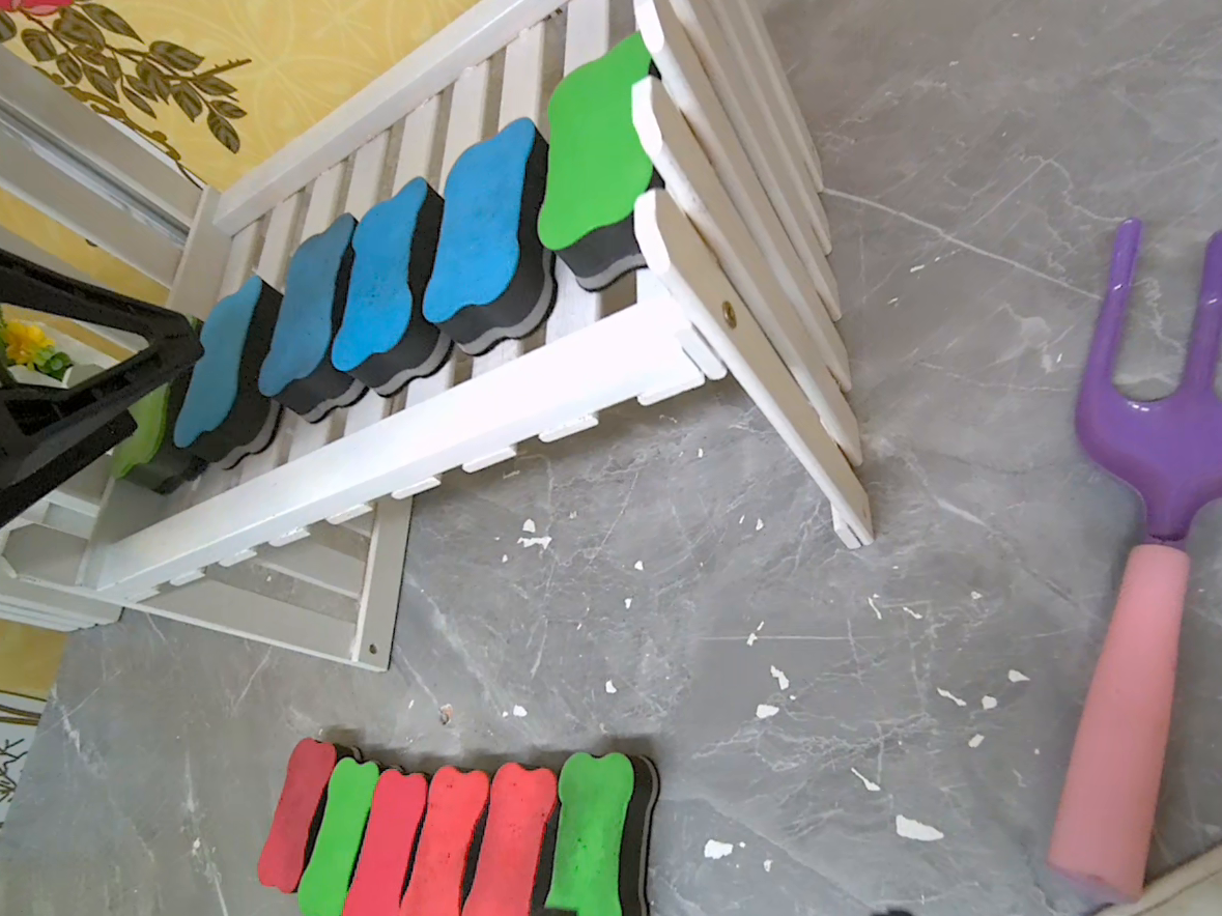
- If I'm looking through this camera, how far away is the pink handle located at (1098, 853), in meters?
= 0.204
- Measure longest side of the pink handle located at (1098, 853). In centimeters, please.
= 10.4
